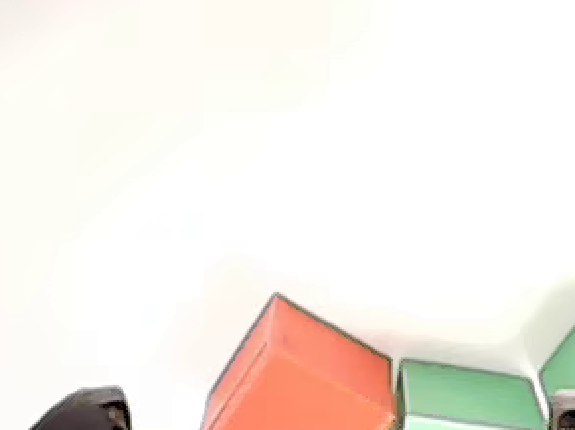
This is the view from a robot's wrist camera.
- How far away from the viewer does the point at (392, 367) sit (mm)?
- 181 millimeters
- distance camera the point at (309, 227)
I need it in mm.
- 178 millimeters
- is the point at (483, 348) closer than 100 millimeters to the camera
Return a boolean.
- false
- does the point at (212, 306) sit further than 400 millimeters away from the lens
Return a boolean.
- false
